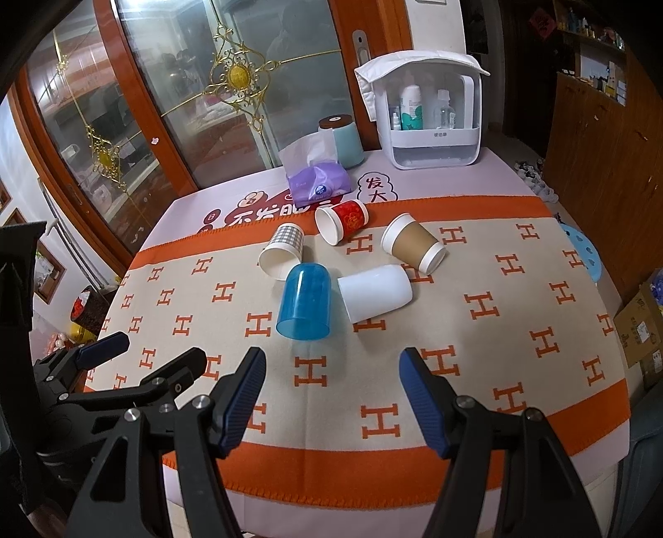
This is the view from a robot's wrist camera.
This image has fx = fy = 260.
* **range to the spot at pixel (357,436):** 10.5 inches
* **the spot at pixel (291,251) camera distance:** 15.5 inches
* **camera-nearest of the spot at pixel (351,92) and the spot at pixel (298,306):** the spot at pixel (298,306)
